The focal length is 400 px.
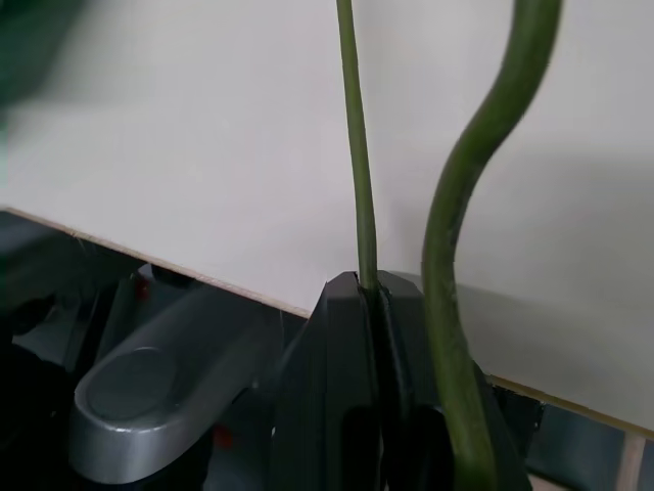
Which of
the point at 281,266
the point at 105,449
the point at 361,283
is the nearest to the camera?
the point at 361,283

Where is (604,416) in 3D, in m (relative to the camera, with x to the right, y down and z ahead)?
(0.063, 0.038, 0.089)

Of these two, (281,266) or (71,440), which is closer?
(281,266)

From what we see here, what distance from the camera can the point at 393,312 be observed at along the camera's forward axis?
0.071 metres

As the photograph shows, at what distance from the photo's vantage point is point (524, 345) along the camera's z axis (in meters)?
0.094

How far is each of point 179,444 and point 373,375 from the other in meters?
0.256

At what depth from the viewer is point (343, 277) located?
85 mm

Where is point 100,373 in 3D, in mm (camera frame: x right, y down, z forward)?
(-151, 88, 272)

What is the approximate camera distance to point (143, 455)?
252 millimetres

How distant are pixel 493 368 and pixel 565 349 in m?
0.017

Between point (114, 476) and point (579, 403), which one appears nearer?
point (579, 403)

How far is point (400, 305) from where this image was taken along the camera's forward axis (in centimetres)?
7.3

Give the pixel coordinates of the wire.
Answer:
(353, 153)

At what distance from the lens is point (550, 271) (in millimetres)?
93

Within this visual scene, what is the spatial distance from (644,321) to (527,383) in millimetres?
28

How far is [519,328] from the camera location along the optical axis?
9.5 cm

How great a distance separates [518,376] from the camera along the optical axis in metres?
0.094

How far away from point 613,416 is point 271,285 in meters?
0.089
